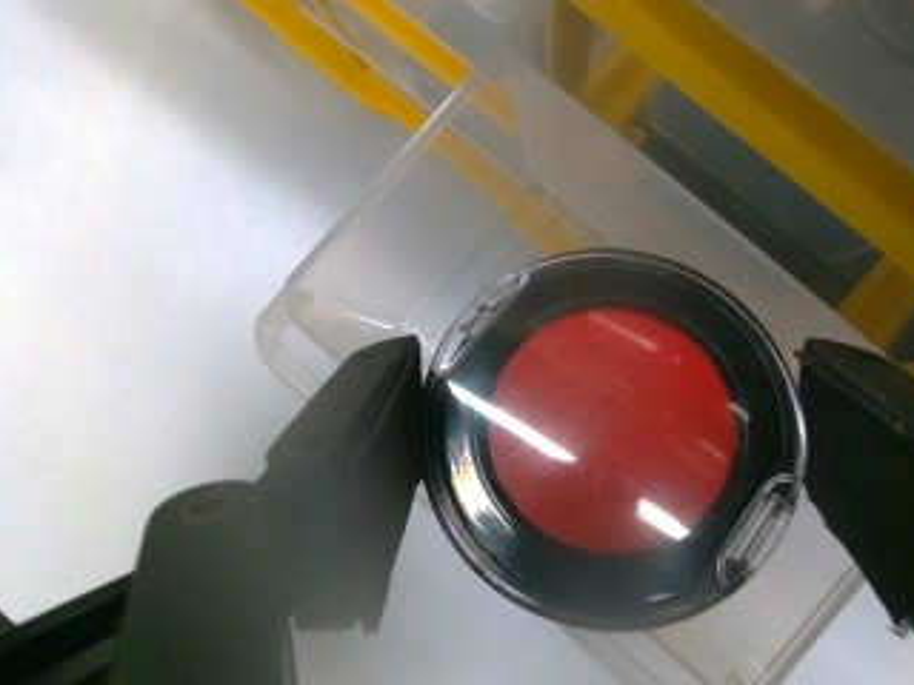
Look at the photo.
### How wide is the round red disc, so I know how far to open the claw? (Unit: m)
0.035

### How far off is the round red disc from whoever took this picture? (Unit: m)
0.088

